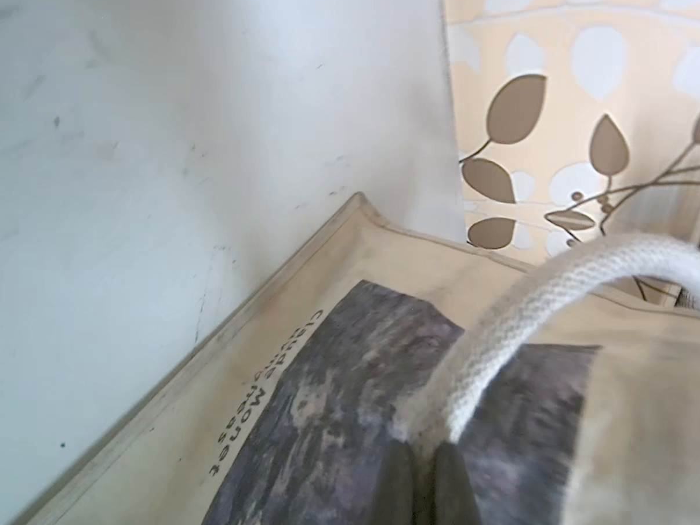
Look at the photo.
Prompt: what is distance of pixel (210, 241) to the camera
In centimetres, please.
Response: about 26.6 centimeters

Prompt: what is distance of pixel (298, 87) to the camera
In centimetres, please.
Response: about 29.6 centimeters

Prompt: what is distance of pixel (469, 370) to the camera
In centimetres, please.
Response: about 8.7 centimeters

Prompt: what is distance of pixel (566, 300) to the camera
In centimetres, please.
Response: about 8.5 centimeters

